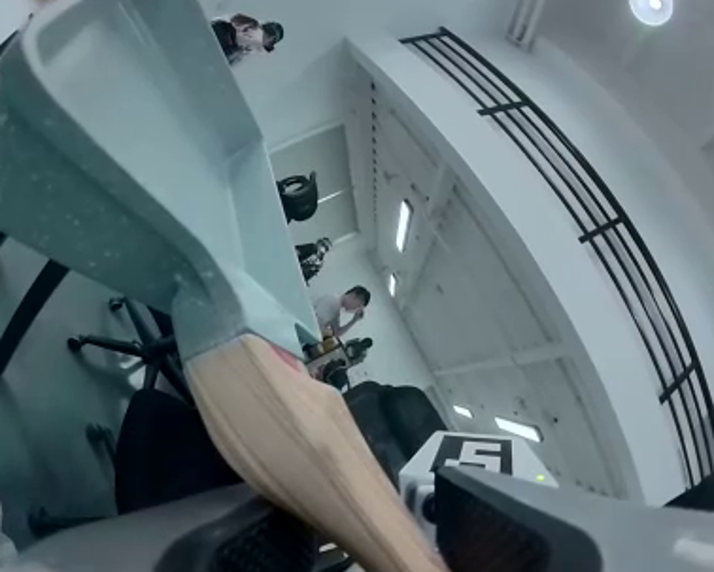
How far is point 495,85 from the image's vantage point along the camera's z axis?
2698 mm

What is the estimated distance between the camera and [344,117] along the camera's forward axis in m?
3.89

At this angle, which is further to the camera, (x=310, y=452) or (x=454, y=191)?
(x=454, y=191)

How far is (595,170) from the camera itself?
2.13 meters

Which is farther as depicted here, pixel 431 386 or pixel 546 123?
pixel 431 386

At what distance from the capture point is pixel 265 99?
10.260ft

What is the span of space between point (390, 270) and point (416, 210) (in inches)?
84.70

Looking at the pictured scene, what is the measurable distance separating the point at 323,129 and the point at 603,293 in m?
3.93

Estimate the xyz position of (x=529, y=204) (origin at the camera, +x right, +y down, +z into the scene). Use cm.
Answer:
(139.5, -69.4, 209.4)

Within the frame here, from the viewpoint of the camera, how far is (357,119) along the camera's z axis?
3.99m

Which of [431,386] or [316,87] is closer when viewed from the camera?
[316,87]

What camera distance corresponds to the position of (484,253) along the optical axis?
9.442ft

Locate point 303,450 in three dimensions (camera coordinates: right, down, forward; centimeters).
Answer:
(-2.3, 6.8, 10.6)

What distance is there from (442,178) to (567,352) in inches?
76.45

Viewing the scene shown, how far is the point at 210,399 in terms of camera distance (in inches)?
4.41

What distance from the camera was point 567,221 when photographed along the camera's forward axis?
2.07 m

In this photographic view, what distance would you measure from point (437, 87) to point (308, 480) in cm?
331.3

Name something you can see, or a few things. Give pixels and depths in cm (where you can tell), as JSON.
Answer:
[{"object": "pan", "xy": [108, 150]}, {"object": "handle", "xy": [325, 478], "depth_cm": 10.3}]
